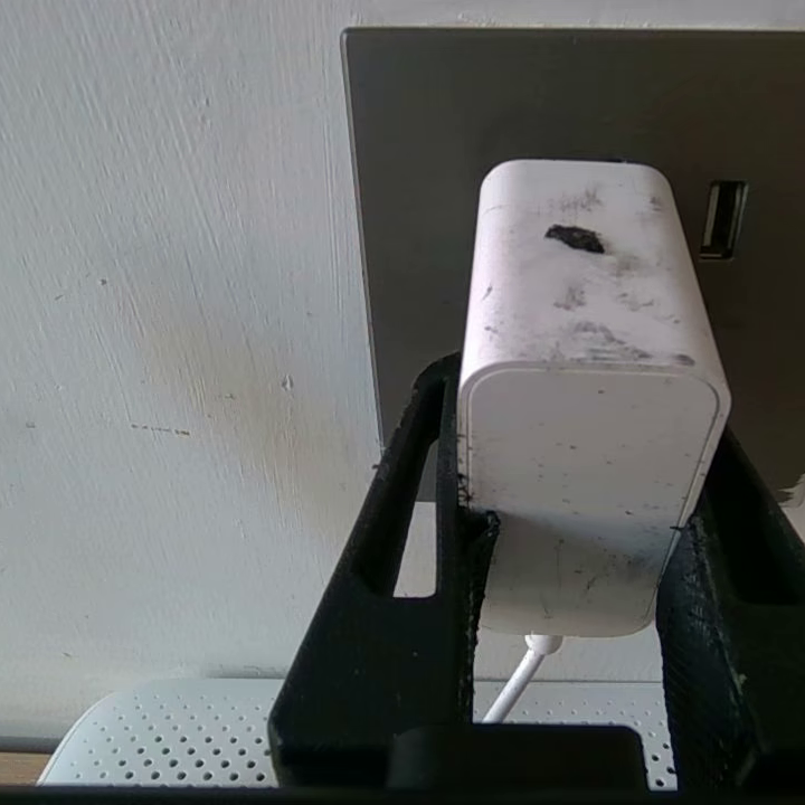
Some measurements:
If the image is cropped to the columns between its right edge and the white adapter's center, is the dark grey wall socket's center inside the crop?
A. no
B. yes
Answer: B
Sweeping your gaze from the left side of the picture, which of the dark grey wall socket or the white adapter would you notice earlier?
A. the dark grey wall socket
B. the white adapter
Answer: B
